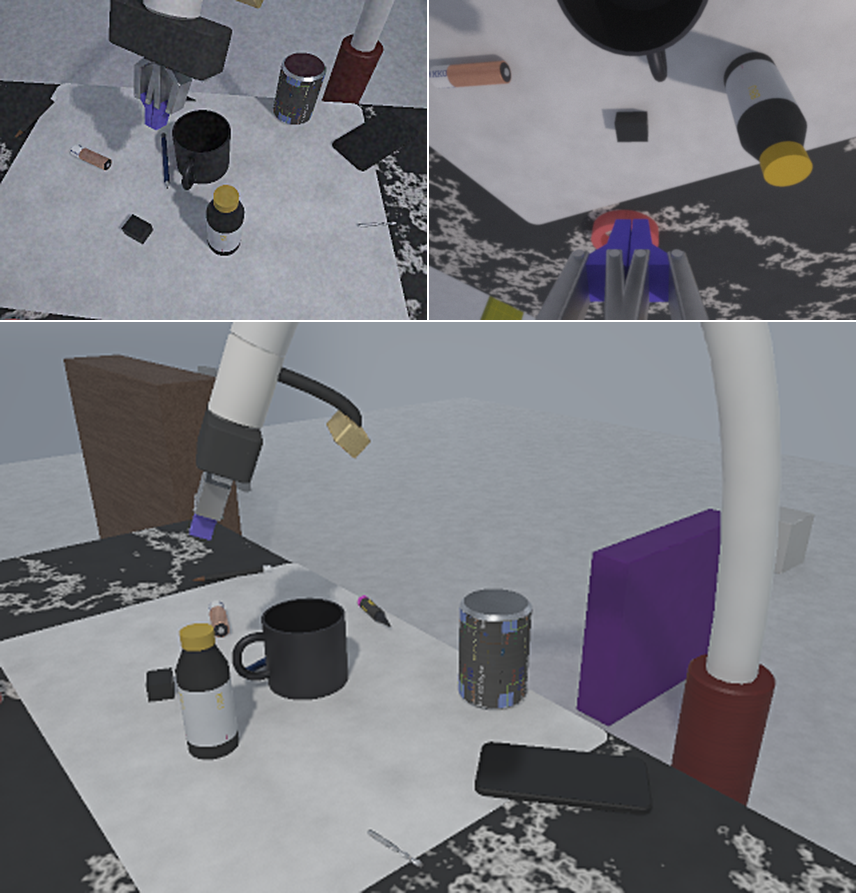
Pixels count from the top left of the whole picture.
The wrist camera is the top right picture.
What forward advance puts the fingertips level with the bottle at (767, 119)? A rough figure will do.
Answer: approx. 8 centimeters
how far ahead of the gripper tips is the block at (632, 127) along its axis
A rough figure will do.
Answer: approx. 17 centimeters
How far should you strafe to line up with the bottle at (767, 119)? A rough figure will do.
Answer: right by 9 centimeters
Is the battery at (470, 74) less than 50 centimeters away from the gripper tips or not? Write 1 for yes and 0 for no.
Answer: 1
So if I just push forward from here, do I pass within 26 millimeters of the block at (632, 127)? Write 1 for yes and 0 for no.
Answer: 1
